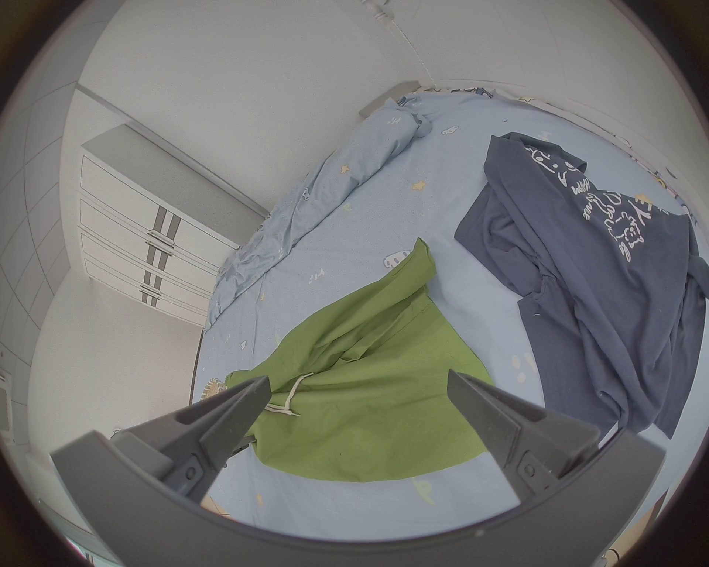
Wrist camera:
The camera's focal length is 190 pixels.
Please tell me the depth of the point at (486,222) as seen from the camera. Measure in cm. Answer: Looks like 24.5 centimeters.
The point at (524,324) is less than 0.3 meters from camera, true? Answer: Yes.
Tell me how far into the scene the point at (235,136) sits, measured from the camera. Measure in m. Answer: Around 1.059 meters.
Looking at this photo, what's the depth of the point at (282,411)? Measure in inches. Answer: Maybe 12.4 inches.
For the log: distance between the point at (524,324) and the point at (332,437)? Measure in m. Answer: The distance is about 0.315 meters.
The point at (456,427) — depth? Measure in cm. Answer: Somewhere near 16.9 centimeters.
